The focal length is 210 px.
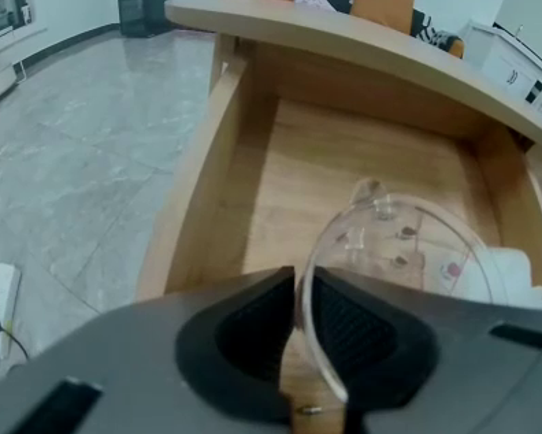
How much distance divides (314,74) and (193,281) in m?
0.210

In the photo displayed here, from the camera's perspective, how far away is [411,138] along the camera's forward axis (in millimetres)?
200

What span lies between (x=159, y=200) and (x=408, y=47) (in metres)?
0.612

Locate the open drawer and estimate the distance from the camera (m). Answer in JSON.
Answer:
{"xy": [278, 147], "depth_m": 0.186}

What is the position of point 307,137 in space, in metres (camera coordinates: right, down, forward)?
(0.035, -0.078, 0.192)

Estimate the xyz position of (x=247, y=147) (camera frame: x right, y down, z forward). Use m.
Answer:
(-0.023, -0.064, 0.185)

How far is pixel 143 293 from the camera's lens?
0.352 feet

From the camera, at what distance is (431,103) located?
16.7cm

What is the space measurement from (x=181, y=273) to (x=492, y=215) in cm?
32.0

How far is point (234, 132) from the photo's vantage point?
0.539ft

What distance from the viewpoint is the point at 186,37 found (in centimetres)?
141.5

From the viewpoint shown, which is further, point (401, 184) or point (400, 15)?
point (400, 15)

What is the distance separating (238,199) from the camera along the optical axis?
6.76 inches

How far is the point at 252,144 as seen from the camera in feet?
0.611

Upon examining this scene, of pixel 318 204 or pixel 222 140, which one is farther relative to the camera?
pixel 318 204

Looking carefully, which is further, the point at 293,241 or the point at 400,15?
the point at 400,15

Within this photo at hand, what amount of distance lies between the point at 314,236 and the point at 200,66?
135.3 cm

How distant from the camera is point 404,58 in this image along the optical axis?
8.9cm
